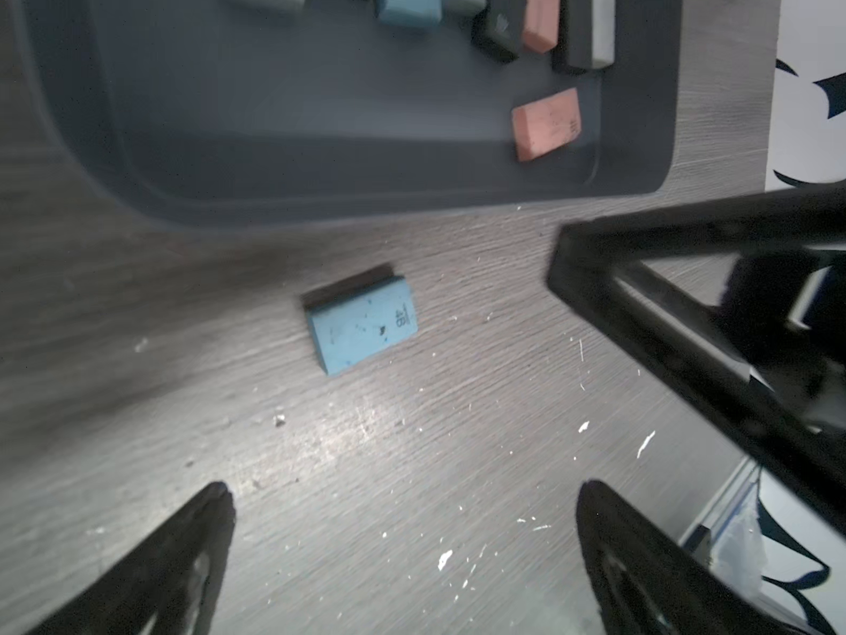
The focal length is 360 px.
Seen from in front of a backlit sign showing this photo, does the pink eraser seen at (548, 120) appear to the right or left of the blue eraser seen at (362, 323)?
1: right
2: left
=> 1: right
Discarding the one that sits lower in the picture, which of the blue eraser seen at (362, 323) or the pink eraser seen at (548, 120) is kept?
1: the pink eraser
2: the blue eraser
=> 1: the pink eraser
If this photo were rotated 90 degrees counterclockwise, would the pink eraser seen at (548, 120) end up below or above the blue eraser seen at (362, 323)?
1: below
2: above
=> 2: above
